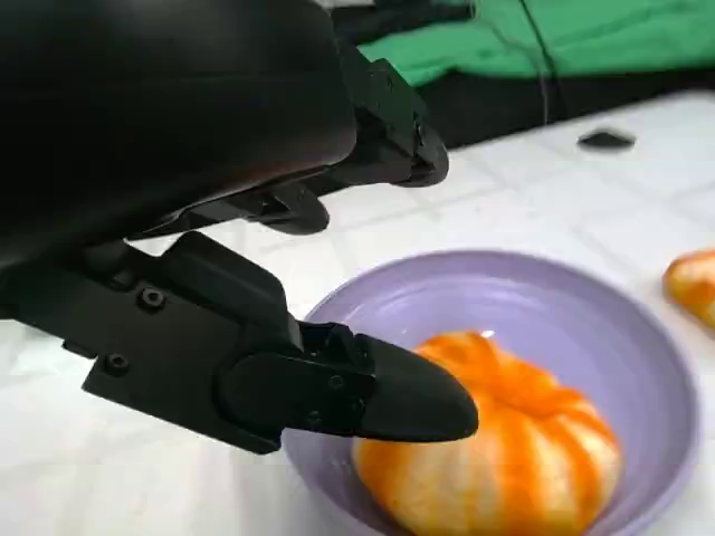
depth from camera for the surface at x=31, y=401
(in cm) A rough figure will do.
29cm
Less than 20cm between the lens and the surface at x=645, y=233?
nope
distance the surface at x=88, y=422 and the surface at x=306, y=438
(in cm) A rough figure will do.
15cm
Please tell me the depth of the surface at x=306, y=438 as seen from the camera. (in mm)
209mm
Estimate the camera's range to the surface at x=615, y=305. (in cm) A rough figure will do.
24cm
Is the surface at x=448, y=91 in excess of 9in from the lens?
yep
